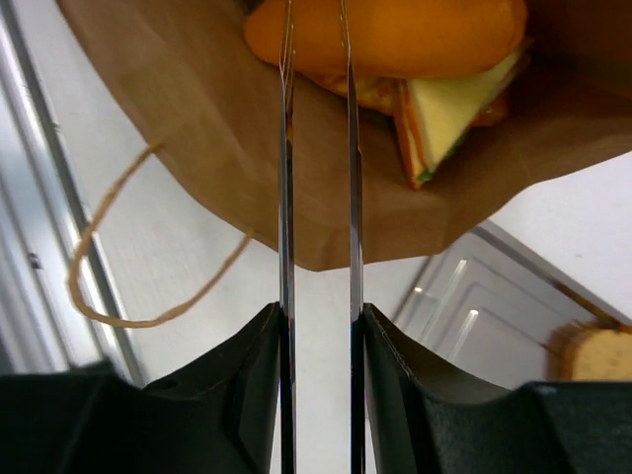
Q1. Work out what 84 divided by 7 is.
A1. 84 divided by 7 is 12.

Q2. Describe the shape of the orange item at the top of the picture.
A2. It is elongated with rounded ends.

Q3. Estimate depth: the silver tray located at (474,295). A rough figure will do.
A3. 45 cm

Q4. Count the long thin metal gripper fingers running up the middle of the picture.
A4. Two fingers.

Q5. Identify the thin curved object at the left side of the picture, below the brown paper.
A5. It is a tan handle that looks like twisted paper cord, attached to a brown paper bag.

